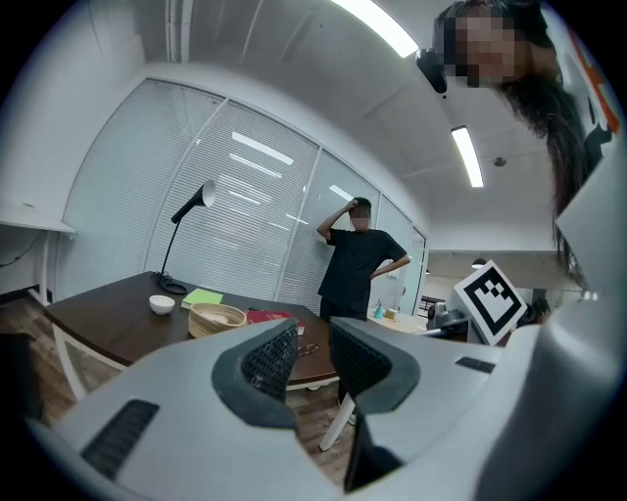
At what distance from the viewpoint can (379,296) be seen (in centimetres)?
194.4

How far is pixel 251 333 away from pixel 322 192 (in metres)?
1.504

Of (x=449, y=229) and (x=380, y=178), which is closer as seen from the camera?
(x=380, y=178)

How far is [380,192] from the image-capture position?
190.6cm

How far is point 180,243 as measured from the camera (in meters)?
0.833

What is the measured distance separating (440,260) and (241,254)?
17.334 ft

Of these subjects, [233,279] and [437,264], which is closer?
[233,279]

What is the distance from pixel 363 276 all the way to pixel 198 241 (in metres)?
1.280

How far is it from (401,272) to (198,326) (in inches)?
104.03

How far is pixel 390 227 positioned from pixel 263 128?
79.90 inches

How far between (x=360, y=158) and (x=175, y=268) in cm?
229.7

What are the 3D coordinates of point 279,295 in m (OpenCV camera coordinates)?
(-0.288, 0.397, 1.224)

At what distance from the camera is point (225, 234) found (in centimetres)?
100.1

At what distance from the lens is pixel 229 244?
101.7cm

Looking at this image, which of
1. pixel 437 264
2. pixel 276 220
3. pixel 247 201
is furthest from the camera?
pixel 437 264

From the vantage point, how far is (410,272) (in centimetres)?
255.0

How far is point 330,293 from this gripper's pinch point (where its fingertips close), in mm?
1148

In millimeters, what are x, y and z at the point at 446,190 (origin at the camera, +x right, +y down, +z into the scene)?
(3051, -1353, 2583)

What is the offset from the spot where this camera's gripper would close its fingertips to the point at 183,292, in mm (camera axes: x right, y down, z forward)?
(-708, 180, 523)

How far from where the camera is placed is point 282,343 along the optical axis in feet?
0.262

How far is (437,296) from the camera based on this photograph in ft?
11.995

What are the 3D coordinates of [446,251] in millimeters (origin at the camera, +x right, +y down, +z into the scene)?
(2931, 64, 2616)

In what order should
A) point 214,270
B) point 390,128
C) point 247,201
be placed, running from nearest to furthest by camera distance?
point 214,270 < point 247,201 < point 390,128

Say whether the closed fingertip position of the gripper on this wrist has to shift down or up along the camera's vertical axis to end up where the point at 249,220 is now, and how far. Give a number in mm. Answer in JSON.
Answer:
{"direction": "up", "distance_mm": 276}

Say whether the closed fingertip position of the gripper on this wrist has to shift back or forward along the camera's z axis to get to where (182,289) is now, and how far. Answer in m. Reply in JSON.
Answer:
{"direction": "forward", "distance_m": 0.554}

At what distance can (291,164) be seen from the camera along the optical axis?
1.257 meters
